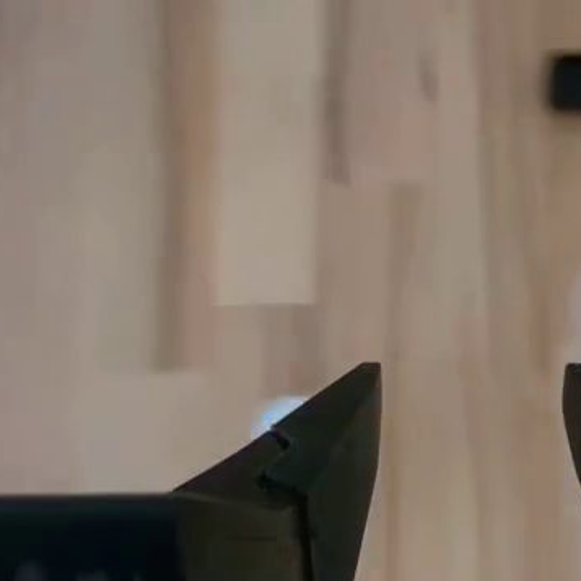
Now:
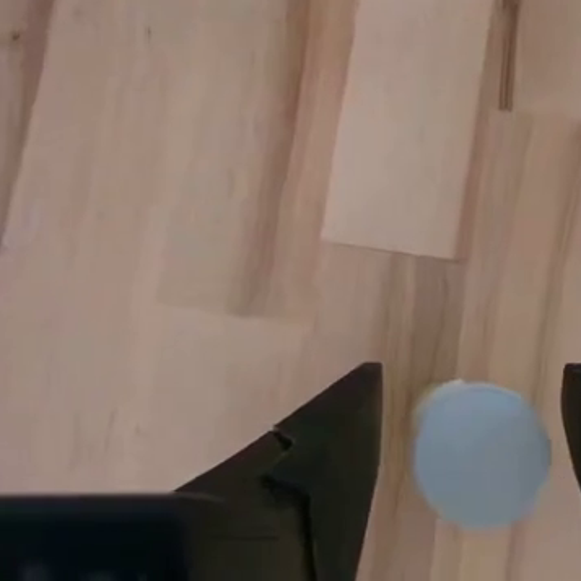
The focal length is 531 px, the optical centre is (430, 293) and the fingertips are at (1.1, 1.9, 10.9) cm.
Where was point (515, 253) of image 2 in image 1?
[361, 292]
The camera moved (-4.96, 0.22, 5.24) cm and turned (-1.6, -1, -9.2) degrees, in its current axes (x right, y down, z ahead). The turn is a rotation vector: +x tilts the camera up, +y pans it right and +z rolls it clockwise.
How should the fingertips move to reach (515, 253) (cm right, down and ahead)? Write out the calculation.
Match in image 1: (361, 292)
Lens distortion: small
Corrected for the turn = (361, 292) rotated by (1.6, 1, 9.2) degrees = (373, 267)
Parallax in x = 373 - 515 = -142 px
Pixels from centre = 373 - 430 = -57 px
Depth = (focal length * move right - pixels from centre * move ahead) / parallax = (531 * (-4.96) - (-57) * 5.24) / (-142) = (-2633.76 - (-298.68)) / (-142) = -2335.08 / (-142) = 16.4 cm
Right of the camera = (x - centre x) * depth / focal length = (515 - 430) * 16.4 / 531 = 2.6 cm
Down from the camera = (y - centre y) * depth / focal length = (253 - 293) * 16.4 / 531 = -1.2 cm
Offset = (right, down, depth) - fingertips = (2.6, -1.2, 16.4) - (1.1, 1.9, 10.9) = (1.5, -3.1, 5.5) cm
If I closed now, would that point be between the fingertips? no
